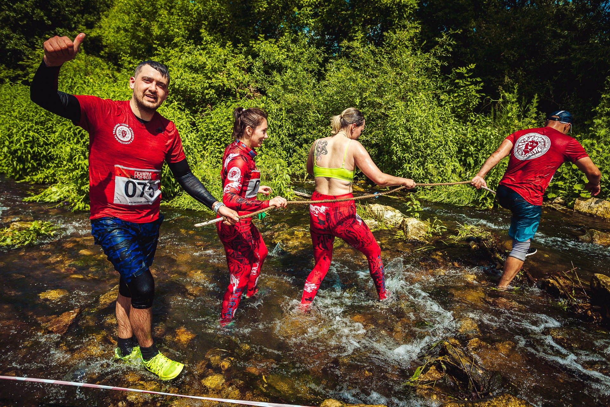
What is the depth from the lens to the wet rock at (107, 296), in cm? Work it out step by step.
Opposite edges: (117, 284), (98, 307)
Real size across the line of sight: about 35.4 cm
Size in the image = sqrt((117 - 98)^2 + (307 - 284)^2) = 30 px
Focal length: about 350 px
Distance from the camera = focal length * real size / size in the image = 350 * 35.4 / 30 = 413.0 cm
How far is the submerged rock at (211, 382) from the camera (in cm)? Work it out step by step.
Opposite edges: (201, 381), (225, 381)
Real size across the line of sight: about 19.3 cm
Size in the image = 225 - 201 = 24 px
Distance from the camera = focal length * real size / size in the image = 350 * 19.3 / 24 = 281.5 cm
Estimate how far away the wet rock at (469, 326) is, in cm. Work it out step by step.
Opposite edges: (458, 329), (479, 329)
Real size across the line of sight: about 22.4 cm
Size in the image = 479 - 458 = 21 px
Distance from the camera = focal length * real size / size in the image = 350 * 22.4 / 21 = 373.3 cm
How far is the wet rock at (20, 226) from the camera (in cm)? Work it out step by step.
Opposite edges: (9, 226), (31, 225)
Real size across the line of sight: about 37.0 cm
Size in the image = sqrt((31 - 9)^2 + (226 - 225)^2) = 22 px
Distance from the camera = focal length * real size / size in the image = 350 * 37.0 / 22 = 588.6 cm
